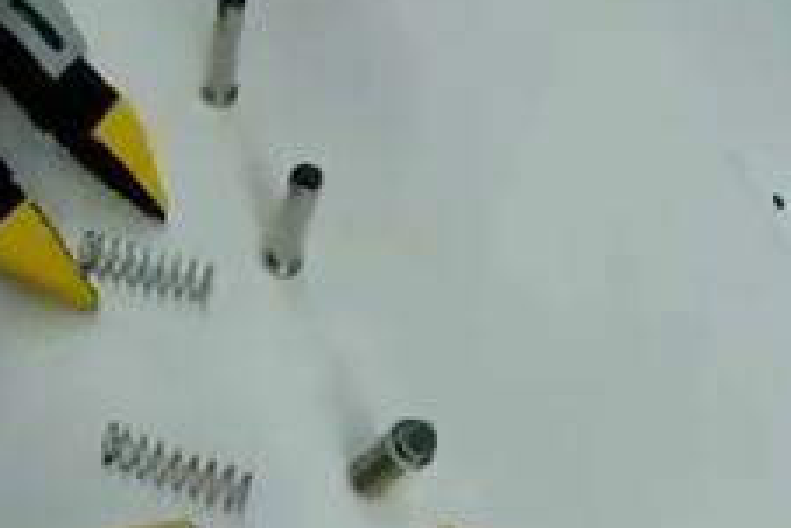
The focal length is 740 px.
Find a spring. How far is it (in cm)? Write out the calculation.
Pixel: (211, 480)
Endpoints: (101, 442), (246, 495)
Size in pixels = √((246 − 101)² + (495 − 442)²) = 154 px
Physical size ≈ 5.3 cm
Distance from the camera = focal length × physical size ÷ size in pixels = 740 × 5.3 ÷ 154 = 25.5 cm
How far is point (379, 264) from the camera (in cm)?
29.9
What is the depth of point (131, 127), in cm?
27.2
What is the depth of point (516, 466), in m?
0.260
